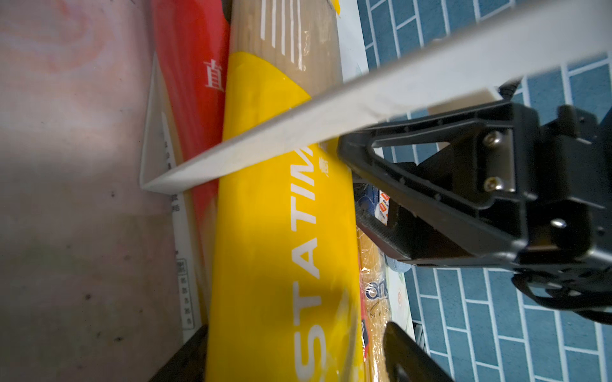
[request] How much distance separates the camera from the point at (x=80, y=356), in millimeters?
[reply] 72 mm
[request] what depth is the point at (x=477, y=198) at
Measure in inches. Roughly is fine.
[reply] 3 in
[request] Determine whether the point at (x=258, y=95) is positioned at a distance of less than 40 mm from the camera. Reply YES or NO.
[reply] NO
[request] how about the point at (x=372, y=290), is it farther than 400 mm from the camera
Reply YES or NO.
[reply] NO
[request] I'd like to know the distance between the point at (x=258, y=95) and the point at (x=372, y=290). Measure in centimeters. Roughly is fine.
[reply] 19 cm
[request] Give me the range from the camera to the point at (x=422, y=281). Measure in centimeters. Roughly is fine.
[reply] 47 cm
